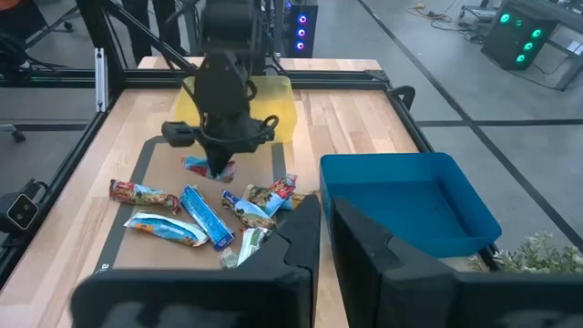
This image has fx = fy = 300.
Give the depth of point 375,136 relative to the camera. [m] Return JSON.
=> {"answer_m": 0.691}
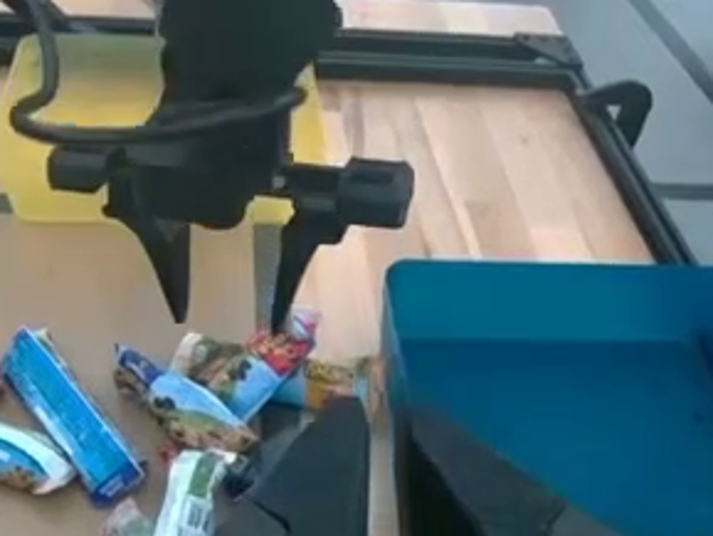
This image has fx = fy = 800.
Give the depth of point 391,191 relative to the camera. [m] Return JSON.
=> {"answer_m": 0.377}
